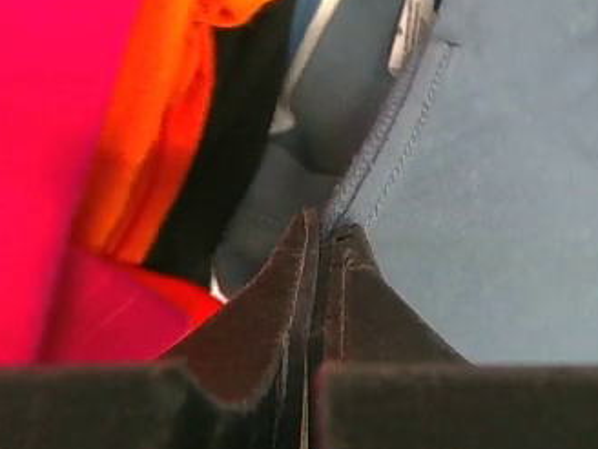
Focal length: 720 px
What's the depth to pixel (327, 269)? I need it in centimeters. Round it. Approximately 11 cm.
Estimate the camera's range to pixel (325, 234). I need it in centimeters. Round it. Its depth is about 13 cm.
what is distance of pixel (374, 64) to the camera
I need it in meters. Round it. 0.21 m or so.
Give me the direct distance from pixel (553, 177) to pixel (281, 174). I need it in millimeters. Estimated: 89 mm.
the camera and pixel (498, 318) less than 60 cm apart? Yep.
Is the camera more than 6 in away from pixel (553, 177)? Yep.
